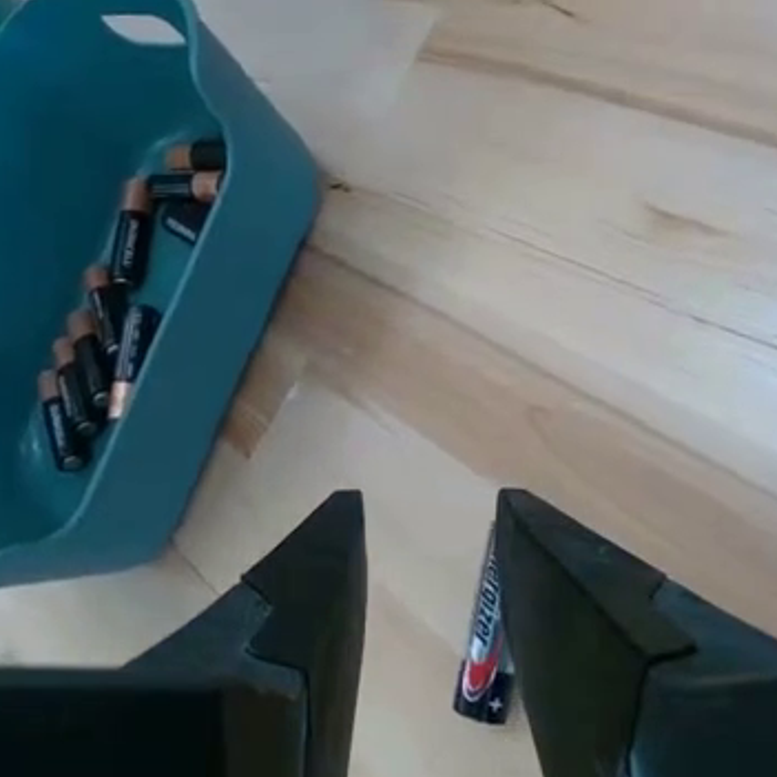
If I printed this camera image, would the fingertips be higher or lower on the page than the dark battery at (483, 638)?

Higher

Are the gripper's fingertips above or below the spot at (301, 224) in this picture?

Below

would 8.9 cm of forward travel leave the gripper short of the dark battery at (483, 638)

No

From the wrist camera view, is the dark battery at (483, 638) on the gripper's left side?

No

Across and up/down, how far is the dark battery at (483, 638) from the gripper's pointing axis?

Right: 2.1 cm, then down: 6.1 cm

